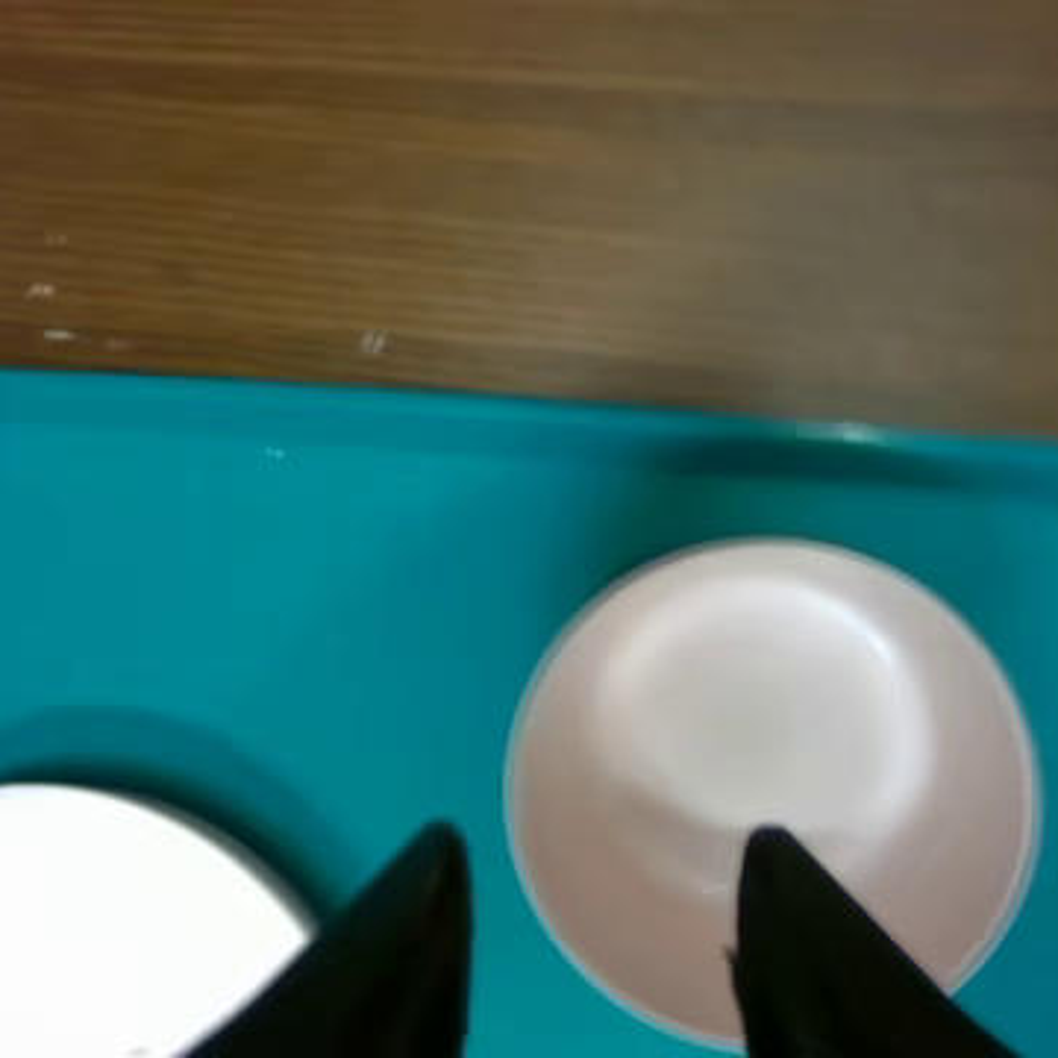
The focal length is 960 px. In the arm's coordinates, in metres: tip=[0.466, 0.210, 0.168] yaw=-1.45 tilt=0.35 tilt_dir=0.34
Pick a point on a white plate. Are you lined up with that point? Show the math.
White plate: at (768, 689)
Spot straight below the gripper: (649, 607)
Error right in the picture: about 0.032 m
Error up in the picture: about -0.023 m
Picture right, in the arm's axes = (cos(yaw), sin(yaw)) = (cos(-1.45), sin(-1.45)) = (0.121, -0.993)
Picture up, in the arm's axes = (-sin(yaw), cos(yaw)) = (0.993, 0.121)
Move = error right * picture right + error up * picture up = 0.032 * (0.121, -0.993) + (-0.023) * (0.993, 0.121) = (-0.019, -0.035) m
New position = tip + move = (0.466, 0.210) + (-0.019, -0.035) = (0.447, 0.175) m
Distance to move = sqrt((-0.019)^2 + (-0.035)^2) = 0.040 m
Lined up (within 0.02 m)? 0.040 >= 0.02, so no
